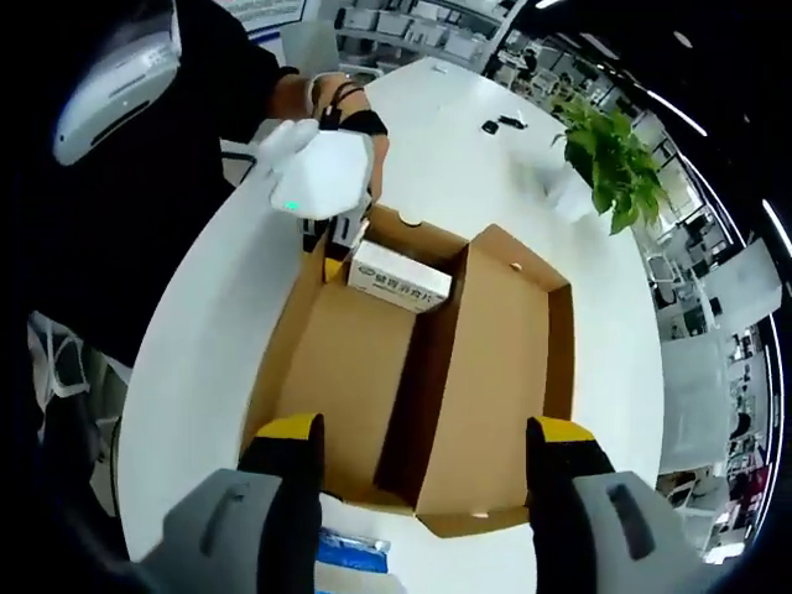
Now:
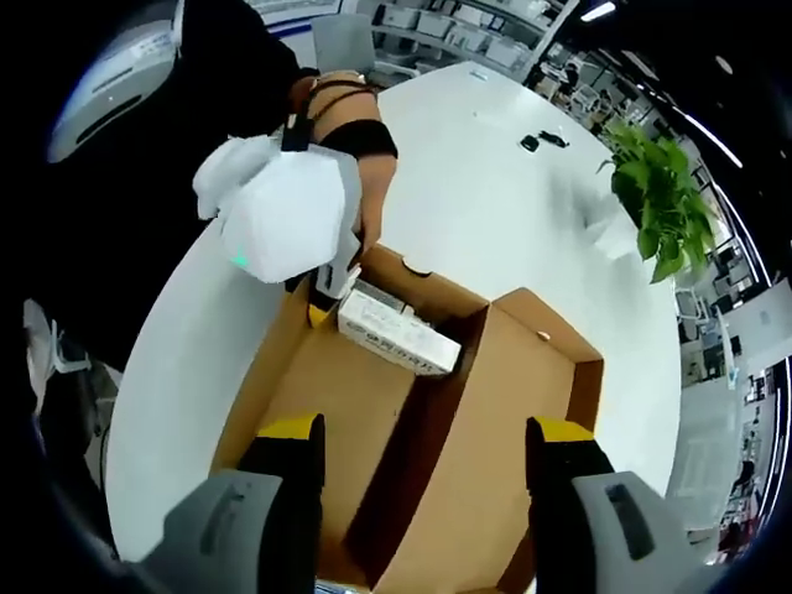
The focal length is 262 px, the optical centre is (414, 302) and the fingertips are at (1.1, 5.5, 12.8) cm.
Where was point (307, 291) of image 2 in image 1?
[324, 247]
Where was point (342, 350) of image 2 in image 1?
[351, 301]
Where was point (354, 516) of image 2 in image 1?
[381, 450]
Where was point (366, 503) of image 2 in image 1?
[390, 435]
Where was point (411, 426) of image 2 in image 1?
[420, 355]
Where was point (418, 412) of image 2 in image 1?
[424, 342]
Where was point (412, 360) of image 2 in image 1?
[414, 294]
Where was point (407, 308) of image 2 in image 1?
[405, 255]
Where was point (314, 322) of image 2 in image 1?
[328, 277]
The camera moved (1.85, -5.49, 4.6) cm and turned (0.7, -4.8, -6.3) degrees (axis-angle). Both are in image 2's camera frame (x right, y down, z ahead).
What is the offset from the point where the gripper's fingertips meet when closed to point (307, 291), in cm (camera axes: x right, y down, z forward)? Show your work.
Match in image 1: (324, 247)
Lens distortion: too large to triangulate
Depth ≈ 22.9 cm
Right of the camera ≈ -10.0 cm
Down from the camera ≈ -1.0 cm
Offset = (right, down, depth) − fingertips = (-10.0, -1.0, 22.9) − (1.1, 5.5, 12.8) = (-11.1, -6.5, 10.1) cm
Between the fingers? no
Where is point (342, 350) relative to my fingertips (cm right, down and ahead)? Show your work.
Match in image 1: (351, 301)
Lens distortion: small
Without the rotation = (351, 301) rotated by (-0.7, 4.8, 6.3) degrees = (374, 299)
Shift in y = 299 − 350 = -51 px
Pixels from centre = 299 − 302 = -3 px
Depth = (focal length × move down − pixels from centre × move ahead) / shift = (262 × (-5.49) − (-3) × 4.6) / (-51) = (-1438.38 − (-13.8)) / (-51) = -1424.58 / (-51) = 27.9 cm
Right of the camera ≈ -8.0 cm
Down from the camera ≈ 5.4 cm
Offset = (right, down, depth) − fingertips = (-8.0, 5.4, 27.9) − (1.1, 5.5, 12.8) = (-9.1, -0.1, 15.1) cm
Between the fingers? no
